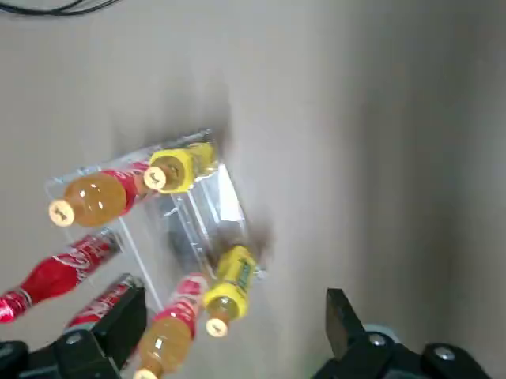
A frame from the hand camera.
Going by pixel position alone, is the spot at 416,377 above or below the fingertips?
Below
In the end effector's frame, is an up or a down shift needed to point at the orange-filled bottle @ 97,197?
Up
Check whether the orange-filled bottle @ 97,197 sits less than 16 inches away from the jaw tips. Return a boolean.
True
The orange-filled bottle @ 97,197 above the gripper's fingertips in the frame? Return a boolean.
True
